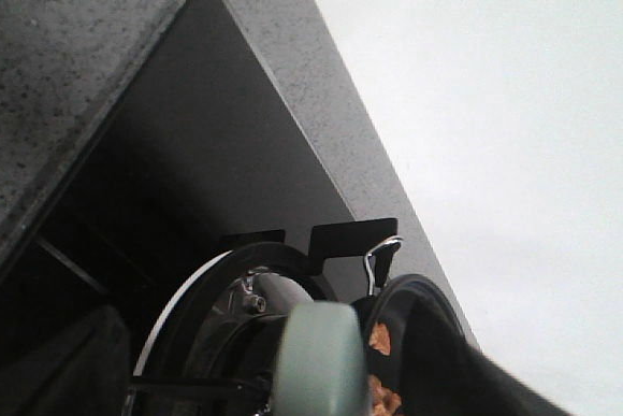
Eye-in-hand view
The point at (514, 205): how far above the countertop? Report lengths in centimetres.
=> Roughly 8.9 centimetres
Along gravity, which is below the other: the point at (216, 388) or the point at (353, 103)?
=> The point at (353, 103)
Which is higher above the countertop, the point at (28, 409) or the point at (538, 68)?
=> The point at (538, 68)
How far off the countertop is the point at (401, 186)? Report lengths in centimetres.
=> Roughly 0.0 centimetres
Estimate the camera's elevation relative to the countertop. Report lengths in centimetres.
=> Roughly 16.3 centimetres
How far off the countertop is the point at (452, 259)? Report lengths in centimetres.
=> Roughly 1.6 centimetres
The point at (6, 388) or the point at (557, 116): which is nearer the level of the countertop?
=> The point at (6, 388)
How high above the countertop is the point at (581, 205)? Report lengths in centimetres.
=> Roughly 14.0 centimetres
